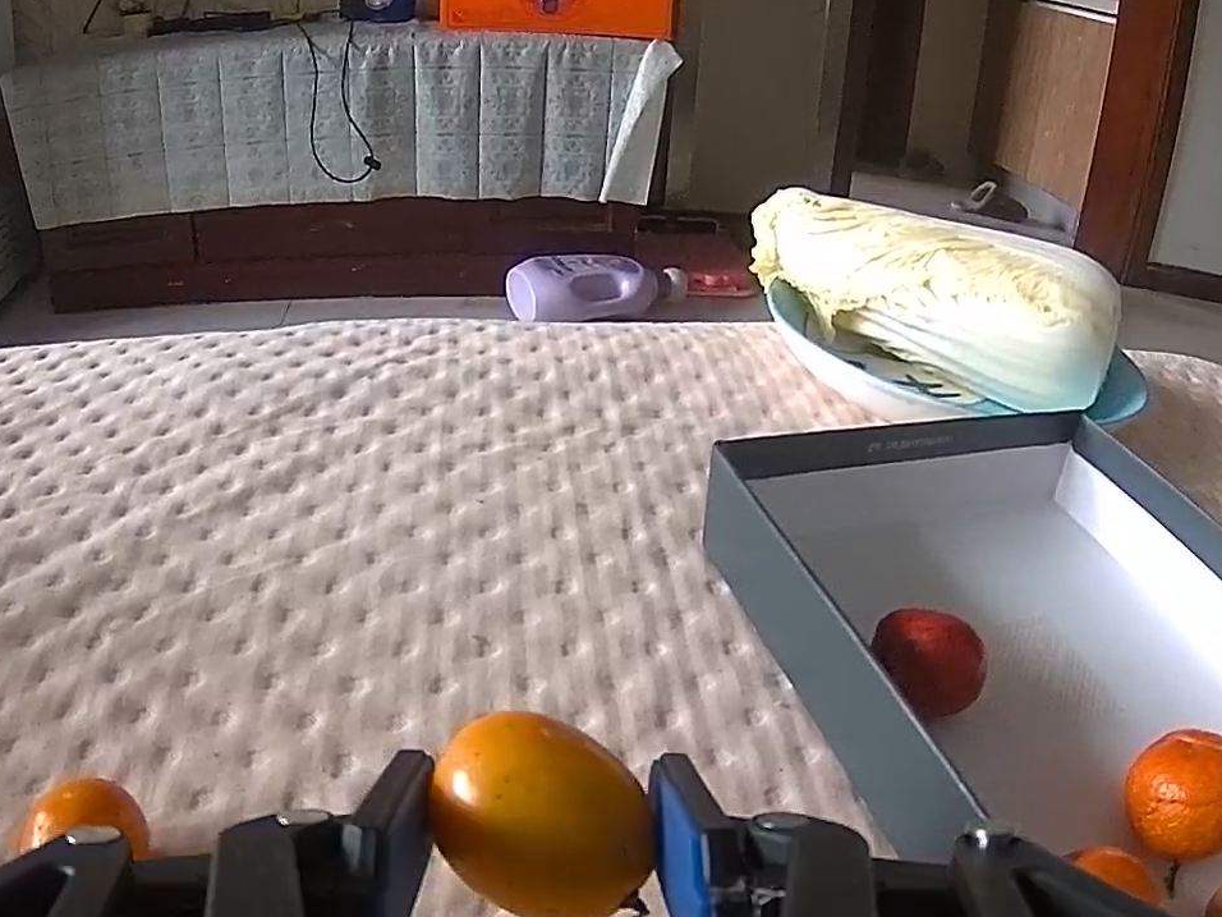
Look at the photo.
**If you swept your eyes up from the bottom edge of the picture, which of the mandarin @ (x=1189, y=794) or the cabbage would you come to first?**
the mandarin

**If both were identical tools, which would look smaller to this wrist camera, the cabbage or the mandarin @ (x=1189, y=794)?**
the cabbage

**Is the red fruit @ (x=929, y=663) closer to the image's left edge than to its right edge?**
no

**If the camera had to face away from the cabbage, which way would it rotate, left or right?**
left

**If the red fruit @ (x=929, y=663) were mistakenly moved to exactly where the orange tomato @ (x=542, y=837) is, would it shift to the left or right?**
left

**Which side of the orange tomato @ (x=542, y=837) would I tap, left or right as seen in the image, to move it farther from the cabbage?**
right

